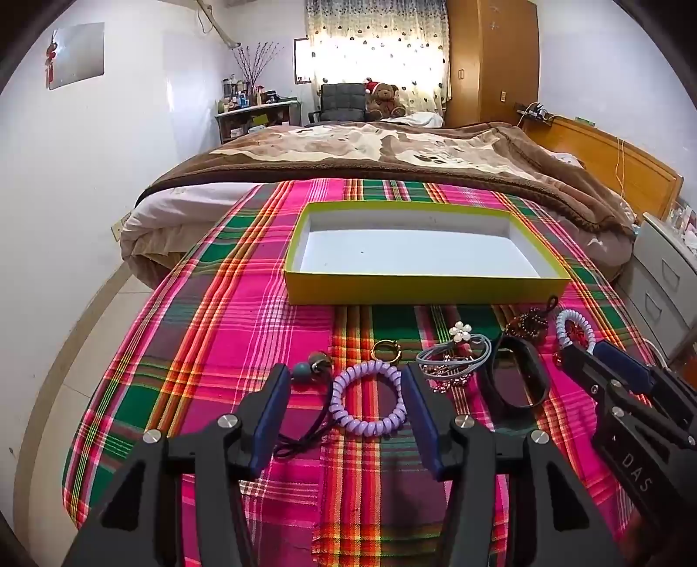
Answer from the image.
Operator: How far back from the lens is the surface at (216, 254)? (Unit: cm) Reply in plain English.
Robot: The surface at (216, 254) sits about 29.3 centimetres away.
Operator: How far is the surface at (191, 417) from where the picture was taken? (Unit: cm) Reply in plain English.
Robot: The camera is 14.9 centimetres from the surface at (191, 417).
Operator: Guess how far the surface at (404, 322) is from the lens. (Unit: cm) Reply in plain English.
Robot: Its depth is about 21.3 centimetres.
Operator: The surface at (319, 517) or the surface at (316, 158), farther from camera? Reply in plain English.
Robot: The surface at (316, 158) is the farther one.
